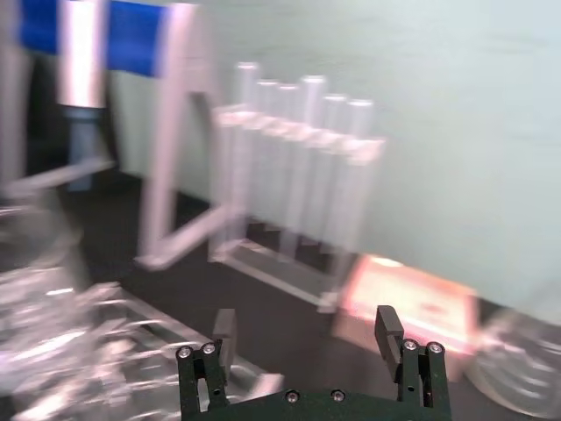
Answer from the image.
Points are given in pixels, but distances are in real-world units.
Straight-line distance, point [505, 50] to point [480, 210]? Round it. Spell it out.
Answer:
Twenty-eight centimetres
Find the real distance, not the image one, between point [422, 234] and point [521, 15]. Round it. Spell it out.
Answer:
Forty-one centimetres
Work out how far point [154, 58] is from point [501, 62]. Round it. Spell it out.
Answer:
Fifty-two centimetres
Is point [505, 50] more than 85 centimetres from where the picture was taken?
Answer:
No
